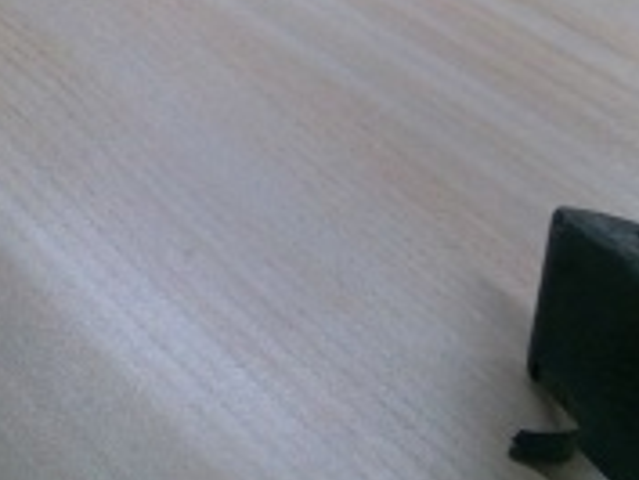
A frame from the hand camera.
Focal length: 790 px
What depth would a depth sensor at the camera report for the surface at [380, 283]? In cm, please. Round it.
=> 11
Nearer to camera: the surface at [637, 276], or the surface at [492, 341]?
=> surface at [637, 276]
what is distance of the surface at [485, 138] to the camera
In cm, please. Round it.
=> 13
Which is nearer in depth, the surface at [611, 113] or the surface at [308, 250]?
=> surface at [308, 250]
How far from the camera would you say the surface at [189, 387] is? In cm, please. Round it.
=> 10
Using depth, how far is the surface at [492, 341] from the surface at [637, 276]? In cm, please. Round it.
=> 4
